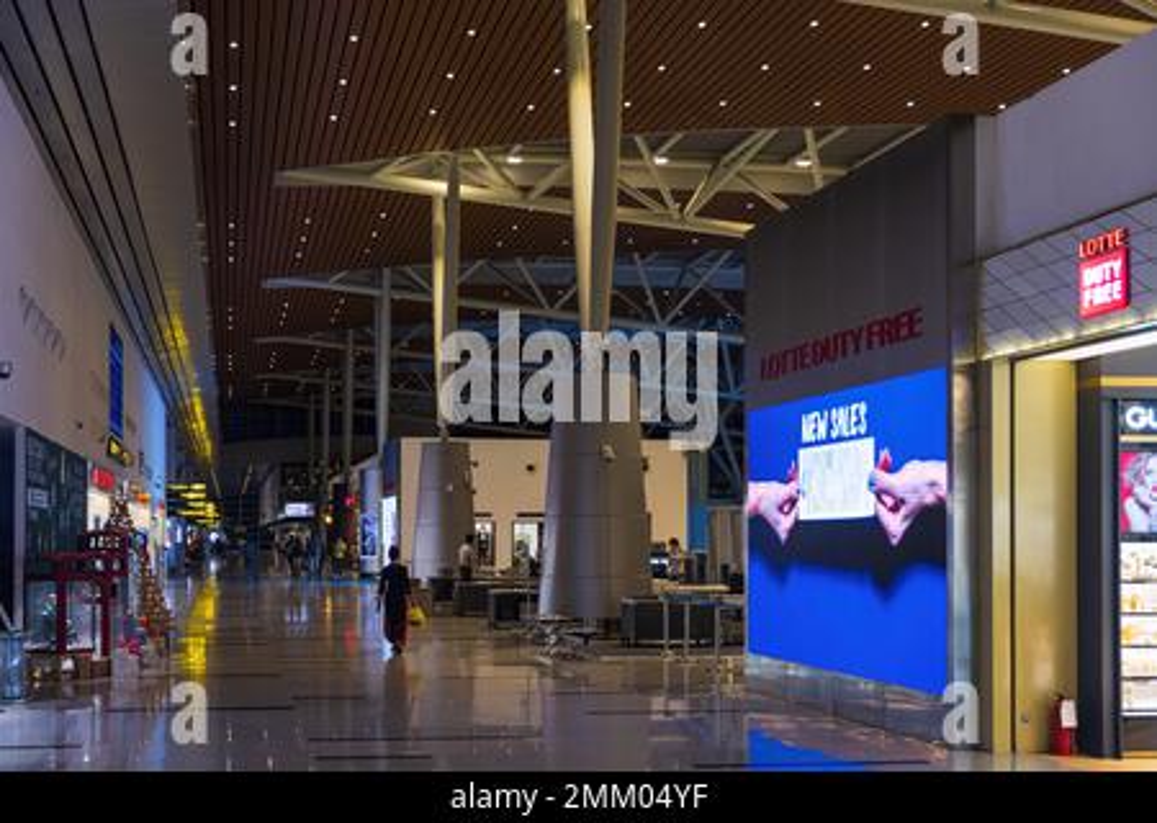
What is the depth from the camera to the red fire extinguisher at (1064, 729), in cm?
1014.8
